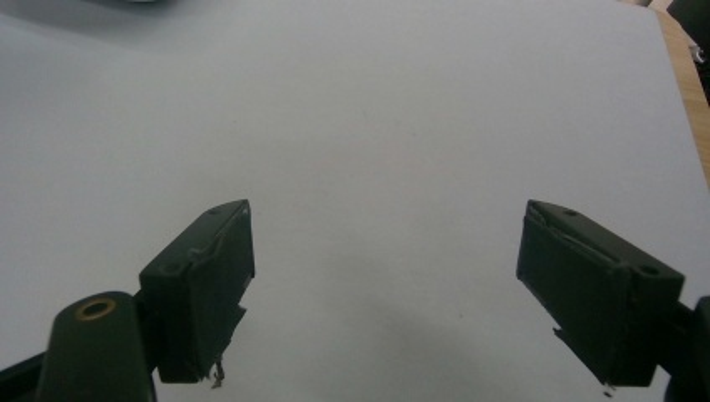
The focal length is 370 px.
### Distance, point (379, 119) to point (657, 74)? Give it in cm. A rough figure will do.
21

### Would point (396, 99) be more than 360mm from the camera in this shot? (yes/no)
no

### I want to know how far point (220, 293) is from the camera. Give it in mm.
76

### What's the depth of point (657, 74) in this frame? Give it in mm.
258

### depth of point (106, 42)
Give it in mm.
212

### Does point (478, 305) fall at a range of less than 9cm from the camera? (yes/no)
no

